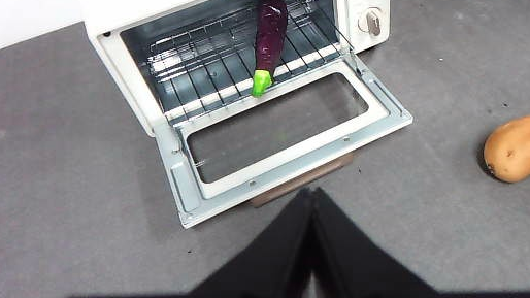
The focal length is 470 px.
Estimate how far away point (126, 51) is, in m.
0.507
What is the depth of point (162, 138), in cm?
58.5
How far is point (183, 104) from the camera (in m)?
0.607
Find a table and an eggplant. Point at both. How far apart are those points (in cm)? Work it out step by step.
Table: at (57, 151), depth: about 65.6 cm
Eggplant: at (269, 39), depth: about 57.8 cm
Gap in the image plane: about 33.5 cm
Depth gap = 65.6 - 57.8 = 7.8 cm
Distance = sqrt(gap in the image plane^2 + depth gap^2) = sqrt(33.5^2 + 7.8^2) = 34.4 cm
